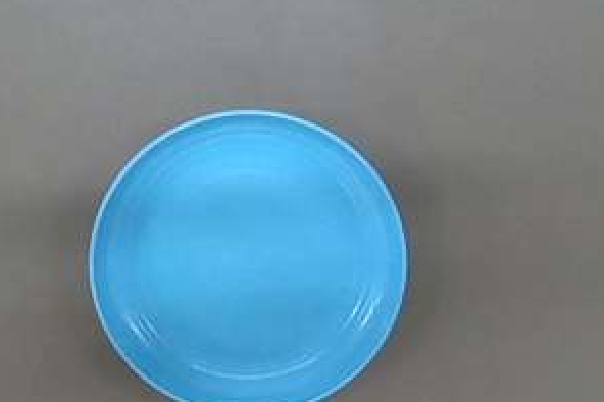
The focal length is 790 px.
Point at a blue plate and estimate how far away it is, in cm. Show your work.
Location: (252, 258)
Edges: (90, 263), (405, 263)
Apparent size = 405 - 90 = 315 px
Actual size: about 19.6 cm
Distance = focal length * actual size / apparent size = 790 * 19.6 / 315 = 49.2 cm
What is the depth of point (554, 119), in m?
0.496
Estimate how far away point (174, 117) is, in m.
0.497
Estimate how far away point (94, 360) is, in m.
0.532
